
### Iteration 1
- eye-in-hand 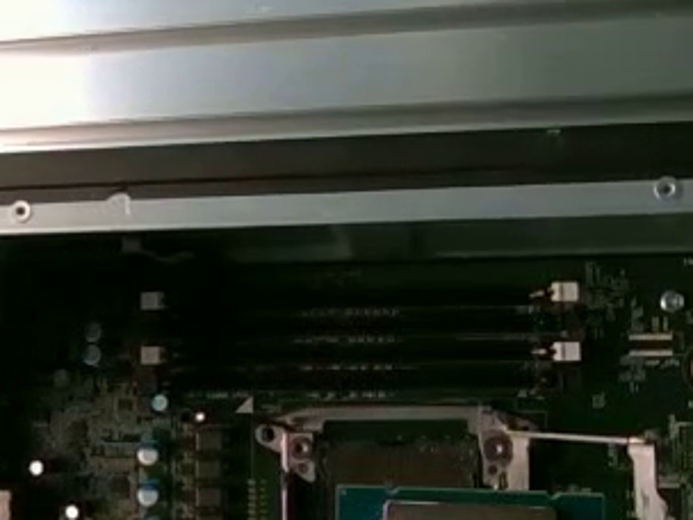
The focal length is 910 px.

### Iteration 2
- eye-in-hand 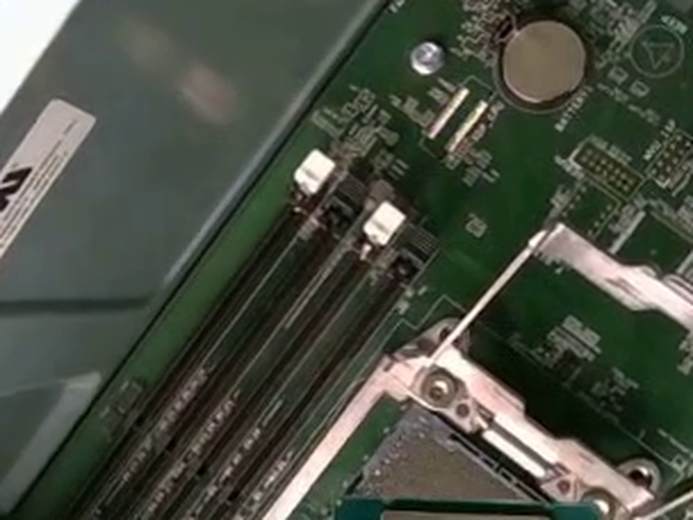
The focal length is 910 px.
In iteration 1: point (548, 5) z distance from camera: 37 cm
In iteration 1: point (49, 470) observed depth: 34 cm
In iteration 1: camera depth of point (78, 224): 20 cm
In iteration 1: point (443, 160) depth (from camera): 19 cm
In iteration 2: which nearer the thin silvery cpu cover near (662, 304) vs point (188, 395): the thin silvery cpu cover near (662, 304)
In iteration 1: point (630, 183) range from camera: 19 cm
